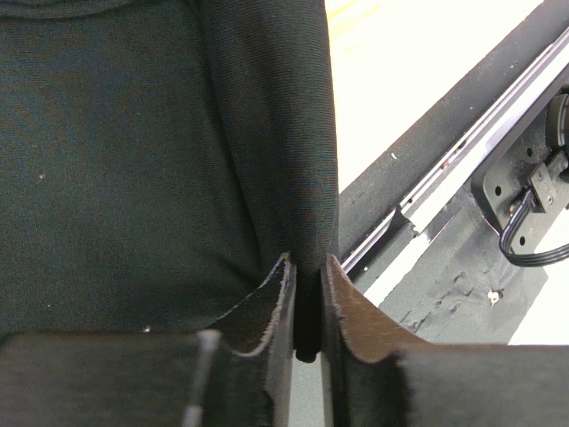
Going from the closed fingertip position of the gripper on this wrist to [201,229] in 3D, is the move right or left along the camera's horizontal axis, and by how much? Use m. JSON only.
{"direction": "left", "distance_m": 0.043}

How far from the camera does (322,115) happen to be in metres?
0.15

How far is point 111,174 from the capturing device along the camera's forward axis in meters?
0.14

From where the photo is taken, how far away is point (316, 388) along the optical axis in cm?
18.2

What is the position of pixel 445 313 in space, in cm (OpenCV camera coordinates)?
(9.3, 5.7, 21.4)

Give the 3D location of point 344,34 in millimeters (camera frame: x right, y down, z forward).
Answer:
(30, -87, 186)

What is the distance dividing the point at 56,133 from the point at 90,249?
0.04m

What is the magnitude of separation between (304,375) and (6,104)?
157 mm

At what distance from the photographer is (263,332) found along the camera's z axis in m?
0.08

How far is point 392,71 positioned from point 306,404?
0.17 meters

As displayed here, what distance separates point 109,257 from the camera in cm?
14.3

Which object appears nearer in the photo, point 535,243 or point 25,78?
point 25,78

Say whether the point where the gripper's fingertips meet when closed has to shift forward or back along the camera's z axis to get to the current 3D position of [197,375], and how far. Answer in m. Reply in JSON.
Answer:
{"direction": "back", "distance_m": 0.114}

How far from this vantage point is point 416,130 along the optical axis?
0.753ft

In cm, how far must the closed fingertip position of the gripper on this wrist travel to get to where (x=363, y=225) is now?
7.3

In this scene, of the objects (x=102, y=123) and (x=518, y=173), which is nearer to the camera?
(x=102, y=123)

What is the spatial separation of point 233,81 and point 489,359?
0.14m

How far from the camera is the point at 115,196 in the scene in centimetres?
14.4

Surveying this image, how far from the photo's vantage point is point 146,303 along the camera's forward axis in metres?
0.15

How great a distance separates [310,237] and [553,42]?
28.6cm

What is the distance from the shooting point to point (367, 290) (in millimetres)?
194

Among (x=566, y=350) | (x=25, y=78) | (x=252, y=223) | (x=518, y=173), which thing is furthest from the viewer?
(x=518, y=173)

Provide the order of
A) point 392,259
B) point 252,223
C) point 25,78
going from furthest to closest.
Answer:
point 392,259 → point 252,223 → point 25,78

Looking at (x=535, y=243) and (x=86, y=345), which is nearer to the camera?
(x=86, y=345)

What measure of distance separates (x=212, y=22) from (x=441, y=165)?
16.1cm

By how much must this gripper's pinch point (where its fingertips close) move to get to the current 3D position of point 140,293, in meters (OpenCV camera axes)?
(-0.064, 0.010, 0.001)

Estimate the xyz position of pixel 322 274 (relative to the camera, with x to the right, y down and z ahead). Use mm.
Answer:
(13, 21, 130)
